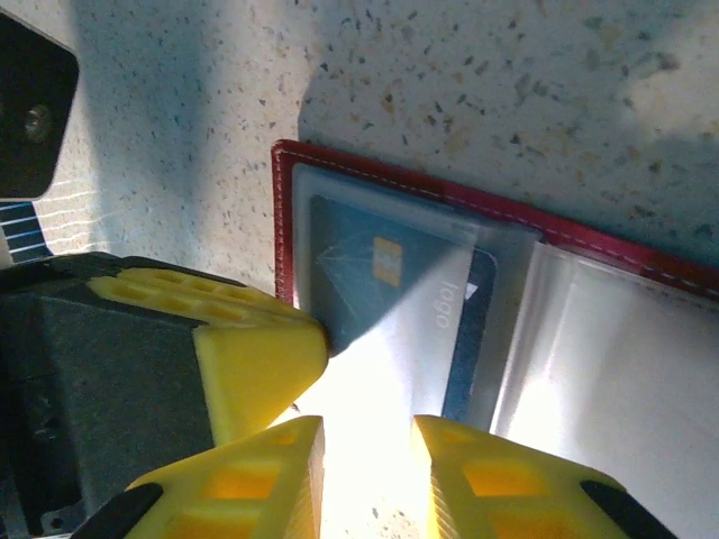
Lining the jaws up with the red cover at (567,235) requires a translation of 1.5 inches to the right and 1.7 inches up.
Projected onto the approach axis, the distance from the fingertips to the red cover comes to 0.3 inches.
